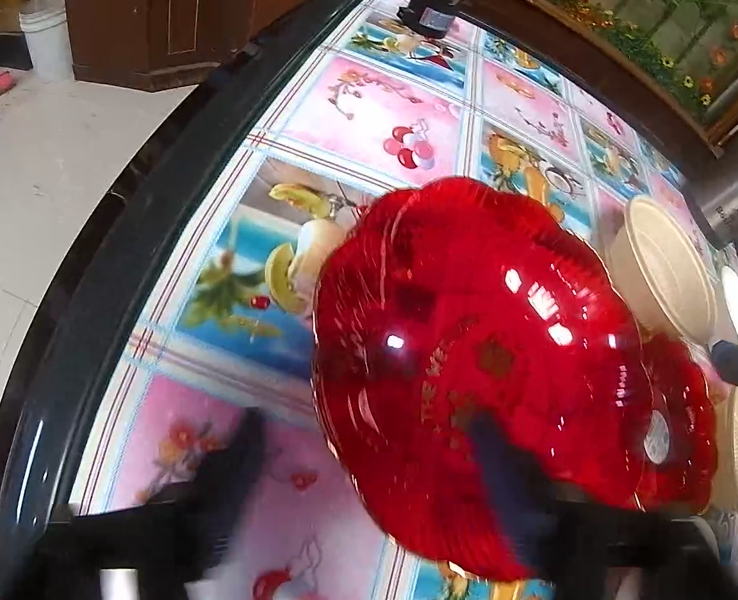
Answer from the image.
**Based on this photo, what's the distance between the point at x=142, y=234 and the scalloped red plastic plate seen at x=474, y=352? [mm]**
196 millimeters

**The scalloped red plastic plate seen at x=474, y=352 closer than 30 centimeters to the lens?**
Yes

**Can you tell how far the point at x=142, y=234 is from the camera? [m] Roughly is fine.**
0.18 meters

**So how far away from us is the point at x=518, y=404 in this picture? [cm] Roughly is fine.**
21 centimeters

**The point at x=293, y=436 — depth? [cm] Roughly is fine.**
17 centimeters

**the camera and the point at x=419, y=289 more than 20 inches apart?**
No

